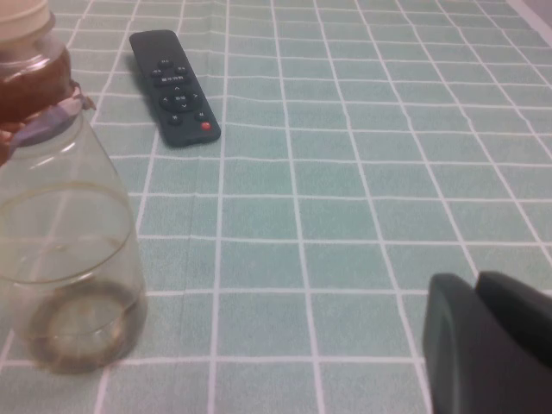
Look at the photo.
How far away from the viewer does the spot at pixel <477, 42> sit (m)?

0.556 meters, roughly.

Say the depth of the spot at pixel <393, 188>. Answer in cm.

Estimated at 36.7 centimeters.

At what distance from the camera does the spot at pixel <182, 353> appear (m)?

Roughly 0.260 meters from the viewpoint.

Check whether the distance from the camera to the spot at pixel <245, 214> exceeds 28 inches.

No

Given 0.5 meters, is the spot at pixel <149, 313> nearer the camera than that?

Yes

